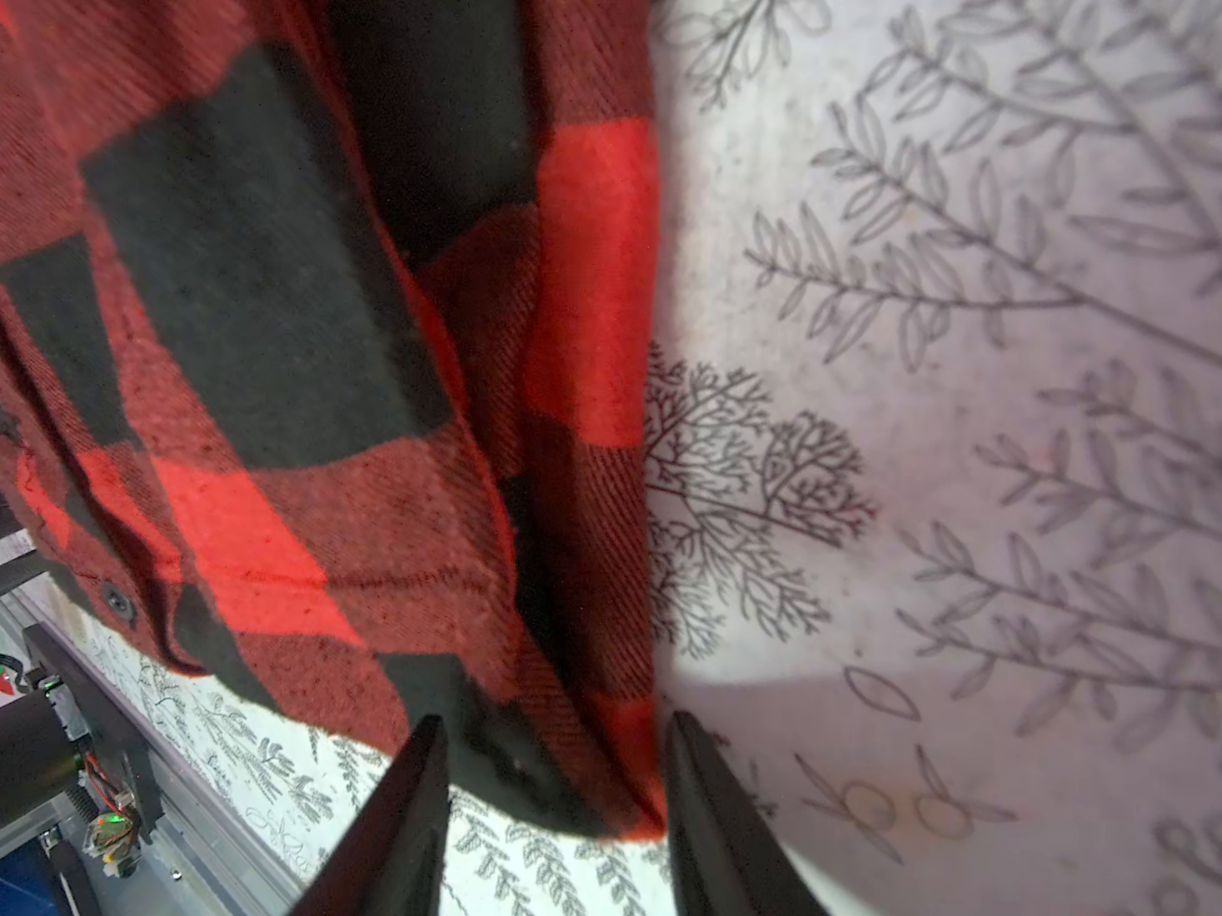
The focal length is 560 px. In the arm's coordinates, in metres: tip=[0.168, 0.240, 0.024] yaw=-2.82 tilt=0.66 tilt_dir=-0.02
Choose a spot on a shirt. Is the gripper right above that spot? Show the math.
Shirt: at (251, 290)
Going straight down, the gripper lands at: (550, 751)
Error right in the image ≈ -0.024 m
Error up in the image ≈ 0.071 m
Image right, in the arm's axes = (cos(yaw), sin(yaw)) = (cos(-2.82), sin(-2.82)) = (-0.949, -0.316)
Image up, in the arm's axes = (-sin(yaw), cos(yaw)) = (0.316, -0.949)
Move = error right × image right + error up × image up = -0.024 × (-0.949, -0.316) + 0.071 × (0.316, -0.949) = (0.045, -0.060) m
Target = tip + move = (0.168, 0.240) + (0.045, -0.060) = (0.213, 0.180) m
Length of the move = √(0.045² + (-0.060)²) = 0.075 m
Lined up (within 0.02 m)? 0.075 ≥ 0.02, so no
